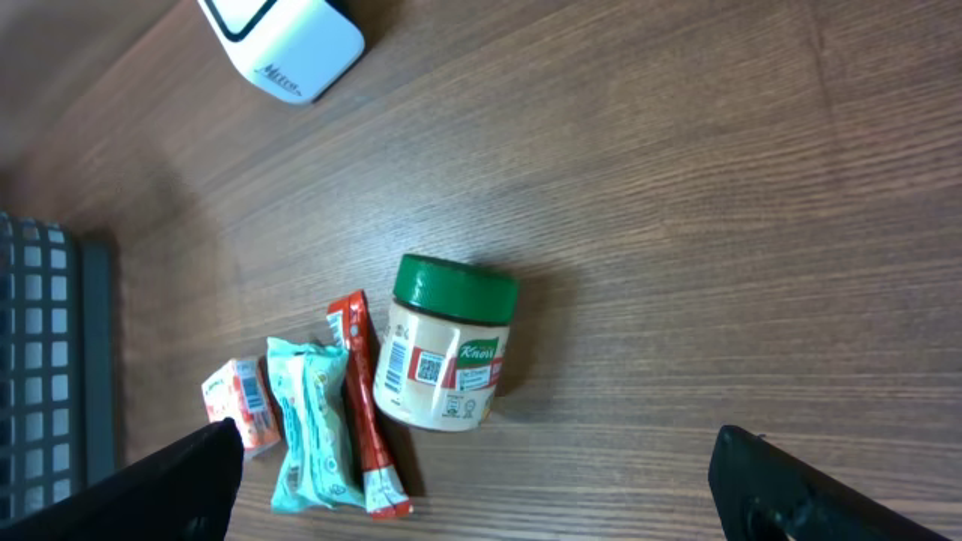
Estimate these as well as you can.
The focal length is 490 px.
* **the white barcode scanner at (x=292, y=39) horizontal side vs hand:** left
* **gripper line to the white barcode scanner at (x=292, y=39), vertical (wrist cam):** up: 8 cm
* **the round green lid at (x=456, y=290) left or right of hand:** left
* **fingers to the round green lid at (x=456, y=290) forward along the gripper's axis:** 14 cm
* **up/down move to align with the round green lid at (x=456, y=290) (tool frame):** down: 4 cm
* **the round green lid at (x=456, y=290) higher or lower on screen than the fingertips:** higher
